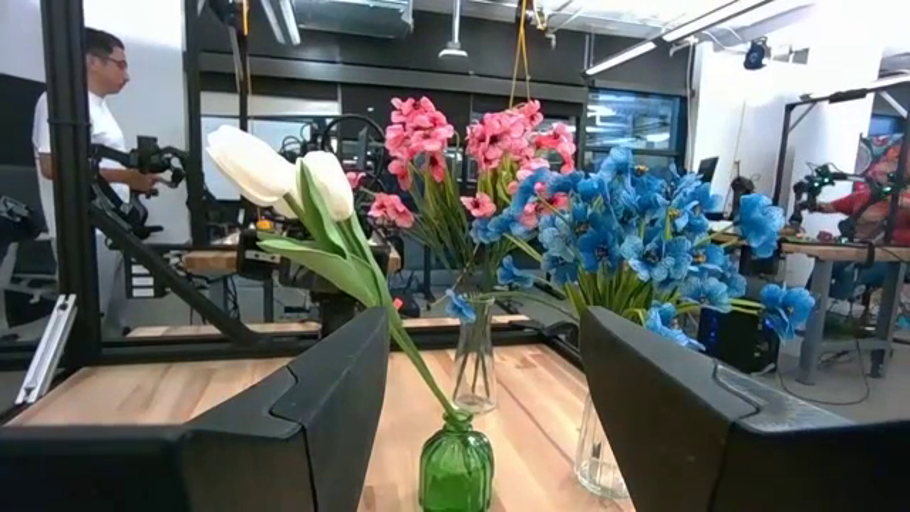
The straight-line distance between the gripper tips and the green vase at column 457, row 455 is 0.313m.
To be in line with the pink blossom at column 390, row 211, the fingertips should slide 0.076m to the left.
Compared with the fingertips, the blue blossom at column 459, row 310 sits off to the side by 0.003m to the left.
